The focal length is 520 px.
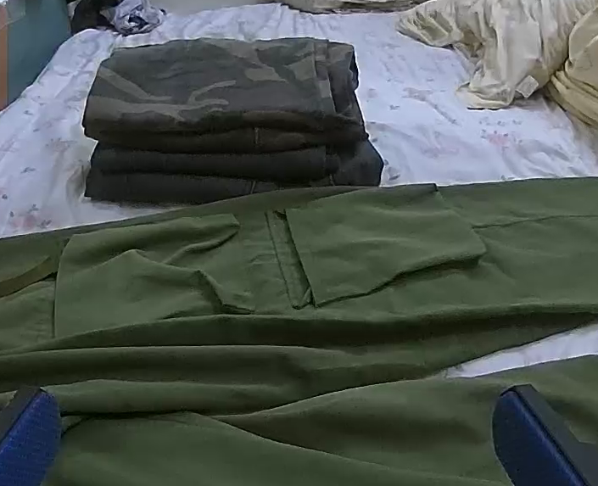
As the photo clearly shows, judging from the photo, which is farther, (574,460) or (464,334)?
(464,334)

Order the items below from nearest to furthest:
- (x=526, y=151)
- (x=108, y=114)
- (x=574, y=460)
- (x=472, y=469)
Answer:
(x=574, y=460) → (x=472, y=469) → (x=108, y=114) → (x=526, y=151)

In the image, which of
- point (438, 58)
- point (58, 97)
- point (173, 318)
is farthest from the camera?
point (438, 58)

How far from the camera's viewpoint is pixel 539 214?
1.598ft

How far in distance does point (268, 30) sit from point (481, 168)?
75.0cm

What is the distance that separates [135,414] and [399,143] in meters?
0.45

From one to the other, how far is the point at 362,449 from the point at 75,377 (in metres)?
0.19

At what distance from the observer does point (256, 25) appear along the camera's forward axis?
3.857ft

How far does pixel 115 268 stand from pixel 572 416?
0.38 metres

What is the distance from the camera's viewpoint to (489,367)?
0.34 meters

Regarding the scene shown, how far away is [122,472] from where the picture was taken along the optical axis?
0.872 ft

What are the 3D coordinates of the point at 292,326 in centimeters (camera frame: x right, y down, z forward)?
(-0.5, 5.8, 36.4)

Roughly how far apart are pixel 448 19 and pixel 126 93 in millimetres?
847

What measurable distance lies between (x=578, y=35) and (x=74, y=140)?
2.479ft

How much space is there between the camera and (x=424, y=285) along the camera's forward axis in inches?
16.14

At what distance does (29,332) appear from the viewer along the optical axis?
1.226ft

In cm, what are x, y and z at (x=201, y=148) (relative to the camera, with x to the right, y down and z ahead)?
(-9.8, -9.5, 51.4)

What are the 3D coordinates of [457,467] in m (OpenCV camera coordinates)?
(0.092, 0.128, 0.271)

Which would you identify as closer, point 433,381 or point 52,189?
point 433,381

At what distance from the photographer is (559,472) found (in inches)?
3.16

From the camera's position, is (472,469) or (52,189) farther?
(52,189)

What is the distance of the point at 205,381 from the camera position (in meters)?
0.33

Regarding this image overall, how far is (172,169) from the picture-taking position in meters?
0.52
